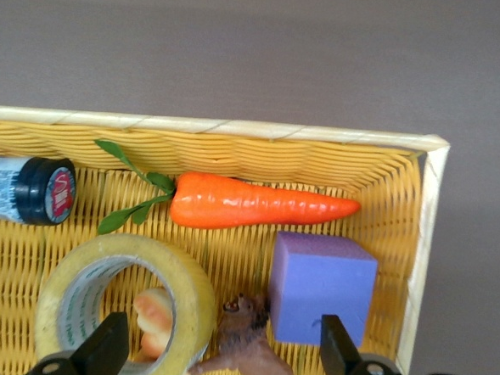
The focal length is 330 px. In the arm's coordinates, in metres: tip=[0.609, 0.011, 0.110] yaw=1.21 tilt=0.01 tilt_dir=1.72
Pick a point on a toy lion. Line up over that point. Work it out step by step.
Toy lion: pixel (252, 345)
Where the gripper would land: (233, 259)
Offset right in the image ≈ 0.014 m
Offset up in the image ≈ -0.060 m
Image right, in the arm's axes = (cos(yaw), sin(yaw)) = (cos(1.21), sin(1.21)) = (0.353, 0.936)
Image up, in the arm's axes = (-sin(yaw), cos(yaw)) = (-0.936, 0.353)
Move = offset right · image right + offset up · image up = 0.014 · (0.353, 0.936) + (-0.060) · (-0.936, 0.353) = (0.061, -0.008) m
Target = tip + move = (0.609, 0.011) + (0.061, -0.008) = (0.670, 0.003) m
Length of the move = √(0.061² + (-0.008)²) = 0.062 m
Lined up to begin with (within 0.02 m)? 0.062 ≥ 0.02, so no
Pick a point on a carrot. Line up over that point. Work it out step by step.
Carrot: pixel (255, 202)
Where the gripper would land: (233, 259)
Offset right in the image ≈ 0.018 m
Offset up in the image ≈ 0.051 m
Image right, in the arm's axes = (cos(yaw), sin(yaw)) = (cos(1.21), sin(1.21)) = (0.353, 0.936)
Image up, in the arm's axes = (-sin(yaw), cos(yaw)) = (-0.936, 0.353)
Move = offset right · image right + offset up · image up = 0.018 · (0.353, 0.936) + 0.051 · (-0.936, 0.353) = (-0.041, 0.035) m
Target = tip + move = (0.609, 0.011) + (-0.041, 0.035) = (0.568, 0.046) m
Length of the move = √((-0.041)² + 0.035²) = 0.054 m
Lined up to begin with (within 0.02 m)? 0.054 ≥ 0.02, so no
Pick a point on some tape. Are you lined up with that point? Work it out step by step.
Tape: pixel (187, 290)
Where the gripper would land: (233, 259)
Offset right in the image ≈ -0.028 m
Offset up in the image ≈ -0.002 m
Image right, in the arm's axes = (cos(yaw), sin(yaw)) = (cos(1.21), sin(1.21)) = (0.353, 0.936)
Image up, in the arm's axes = (-sin(yaw), cos(yaw)) = (-0.936, 0.353)
Move = offset right · image right + offset up · image up = -0.028 · (0.353, 0.936) + (-0.002) · (-0.936, 0.353) = (-0.008, -0.027) m
Target = tip + move = (0.609, 0.011) + (-0.008, -0.027) = (0.601, -0.016) m
Length of the move = √((-0.008)² + (-0.027)²) = 0.028 m
Lined up (within 0.02 m)? 0.028 ≥ 0.02, so no
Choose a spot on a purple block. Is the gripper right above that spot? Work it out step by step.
Purple block: pixel (324, 281)
Where the gripper would land: (233, 259)
Offset right in the image ≈ 0.061 m
Offset up in the image ≈ 0.002 m
Image right, in the arm's axes = (cos(yaw), sin(yaw)) = (cos(1.21), sin(1.21)) = (0.353, 0.936)
Image up, in the arm's axes = (-sin(yaw), cos(yaw)) = (-0.936, 0.353)
Move = offset right · image right + offset up · image up = 0.061 · (0.353, 0.936) + 0.002 · (-0.936, 0.353) = (0.020, 0.058) m
Target = tip + move = (0.609, 0.011) + (0.020, 0.058) = (0.629, 0.069) m
Length of the move = √(0.020² + 0.058²) = 0.061 m
Lined up (within 0.02 m)? 0.061 ≥ 0.02, so no
